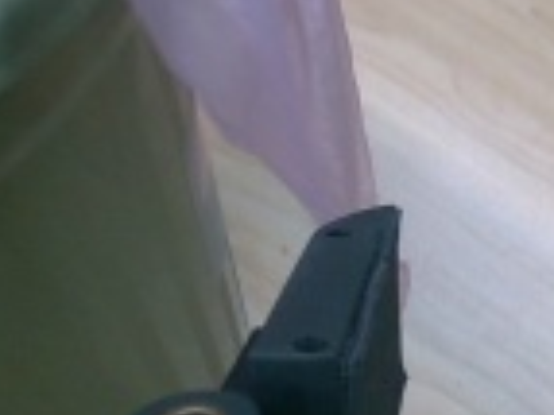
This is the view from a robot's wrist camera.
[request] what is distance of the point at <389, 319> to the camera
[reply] approx. 9.2 cm
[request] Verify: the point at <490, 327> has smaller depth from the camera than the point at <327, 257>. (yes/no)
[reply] no
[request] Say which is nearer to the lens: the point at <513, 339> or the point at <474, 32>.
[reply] the point at <513, 339>
